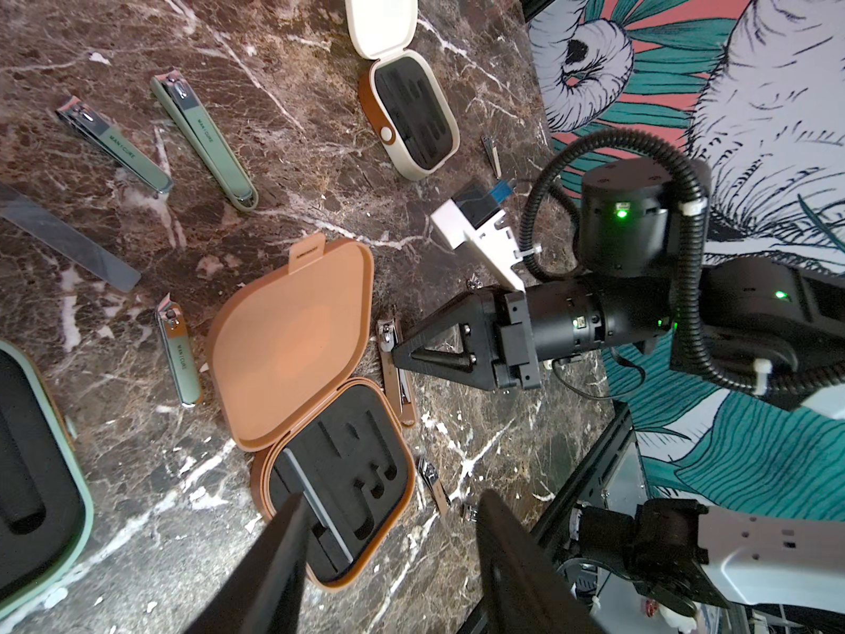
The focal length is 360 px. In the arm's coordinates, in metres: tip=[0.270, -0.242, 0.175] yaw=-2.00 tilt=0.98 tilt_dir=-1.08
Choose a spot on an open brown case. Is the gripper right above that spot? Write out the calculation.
Open brown case: pixel (292, 351)
Spot straight below the gripper: (210, 453)
Offset right in the image ~ 0.023 m
Offset up in the image ~ 0.052 m
Image right, in the arm's axes = (cos(yaw), sin(yaw)) = (cos(-2.00), sin(-2.00)) = (-0.416, -0.909)
Image up, in the arm's axes = (-sin(yaw), cos(yaw)) = (0.909, -0.416)
Move = offset right * image right + offset up * image up = 0.023 * (-0.416, -0.909) + 0.052 * (0.909, -0.416) = (0.038, -0.043) m
Goal = tip + move = (0.270, -0.242) + (0.038, -0.043) = (0.308, -0.285) m
Distance to move = sqrt(0.038**2 + (-0.043)**2) = 0.057 m
Lined up (within 0.02 m)? 0.057 >= 0.02, so no
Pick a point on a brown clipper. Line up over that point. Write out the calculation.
Brown clipper: pixel (396, 379)
Spot straight below the gripper: (210, 453)
Offset right in the image ~ 0.141 m
Offset up in the image ~ 0.045 m
Image right, in the arm's axes = (cos(yaw), sin(yaw)) = (cos(-2.00), sin(-2.00)) = (-0.416, -0.909)
Image up, in the arm's axes = (-sin(yaw), cos(yaw)) = (0.909, -0.416)
Move = offset right * image right + offset up * image up = 0.141 * (-0.416, -0.909) + 0.045 * (0.909, -0.416) = (-0.018, -0.147) m
Goal = tip + move = (0.270, -0.242) + (-0.018, -0.147) = (0.252, -0.389) m
Distance to move = sqrt((-0.018)**2 + (-0.147)**2) = 0.148 m
Lined up already (within 0.02 m)? 0.148 >= 0.02, so no
